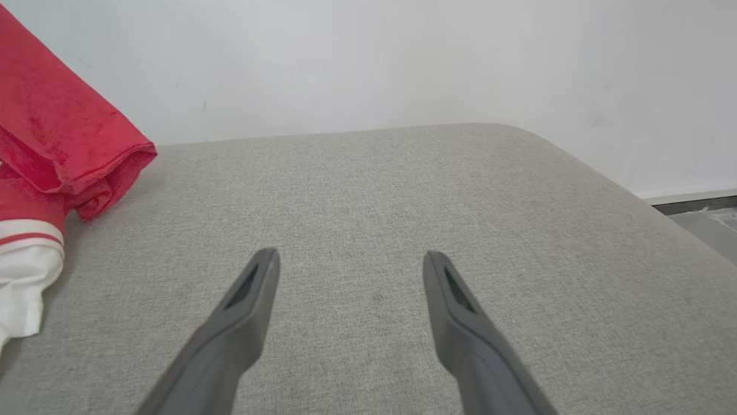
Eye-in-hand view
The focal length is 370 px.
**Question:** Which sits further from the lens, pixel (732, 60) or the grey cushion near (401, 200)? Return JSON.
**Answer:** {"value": "pixel (732, 60)"}

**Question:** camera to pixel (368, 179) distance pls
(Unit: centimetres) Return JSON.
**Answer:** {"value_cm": 32.6}

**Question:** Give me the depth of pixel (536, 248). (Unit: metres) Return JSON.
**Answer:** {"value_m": 0.257}

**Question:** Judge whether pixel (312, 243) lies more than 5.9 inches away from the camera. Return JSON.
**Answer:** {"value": true}

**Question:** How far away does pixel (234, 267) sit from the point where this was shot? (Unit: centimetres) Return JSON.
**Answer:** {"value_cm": 22.3}

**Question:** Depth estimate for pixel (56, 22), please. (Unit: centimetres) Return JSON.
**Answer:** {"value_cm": 46.1}

